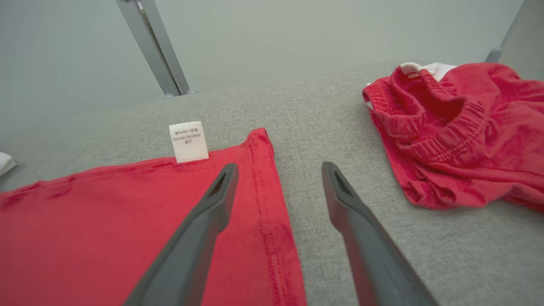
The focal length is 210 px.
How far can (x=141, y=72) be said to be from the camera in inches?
21.60

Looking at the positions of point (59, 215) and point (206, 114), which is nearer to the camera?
point (59, 215)

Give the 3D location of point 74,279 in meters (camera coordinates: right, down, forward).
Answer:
(-0.123, 0.080, 0.123)

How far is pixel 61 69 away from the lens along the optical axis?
1.692 feet

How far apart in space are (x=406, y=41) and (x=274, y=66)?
1.222 feet

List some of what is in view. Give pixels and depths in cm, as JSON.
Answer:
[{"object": "elastic waistband", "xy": [446, 127], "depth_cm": 13.3}, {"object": "small white care label", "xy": [188, 142], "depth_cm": 17.4}]

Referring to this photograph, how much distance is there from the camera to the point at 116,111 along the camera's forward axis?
11.73 inches

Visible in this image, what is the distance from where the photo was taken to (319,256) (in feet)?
0.410

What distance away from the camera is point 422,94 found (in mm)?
178

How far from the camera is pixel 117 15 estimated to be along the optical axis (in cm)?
45.8

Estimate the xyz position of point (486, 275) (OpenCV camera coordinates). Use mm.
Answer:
(121, 70, 110)

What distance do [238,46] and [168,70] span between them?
0.200 m

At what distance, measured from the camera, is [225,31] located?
20.01 inches

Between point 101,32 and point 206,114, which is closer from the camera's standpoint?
point 206,114

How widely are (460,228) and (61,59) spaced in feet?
2.604

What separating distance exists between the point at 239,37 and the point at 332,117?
1.366ft

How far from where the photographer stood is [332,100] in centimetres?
24.4

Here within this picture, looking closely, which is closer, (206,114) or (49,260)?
(49,260)
